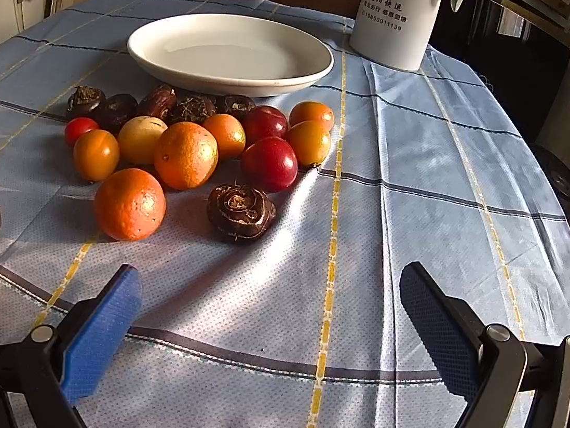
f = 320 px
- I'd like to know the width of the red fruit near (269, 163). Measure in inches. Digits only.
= 1.5
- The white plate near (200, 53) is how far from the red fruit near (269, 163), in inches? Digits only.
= 10.0
